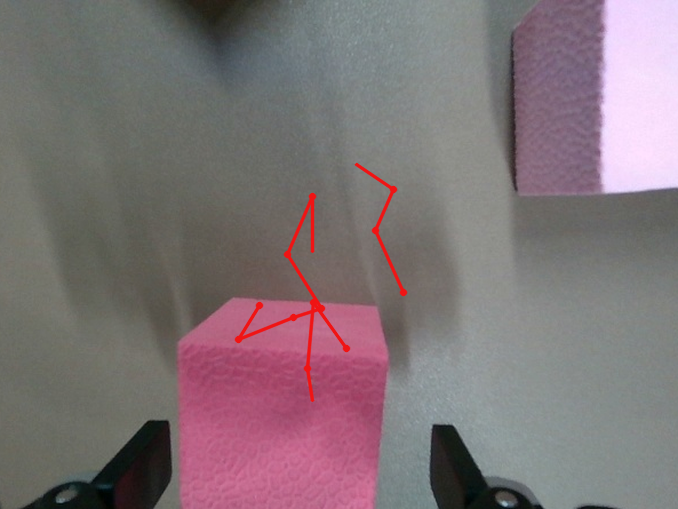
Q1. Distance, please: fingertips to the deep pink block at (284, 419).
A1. approx 4.5 cm

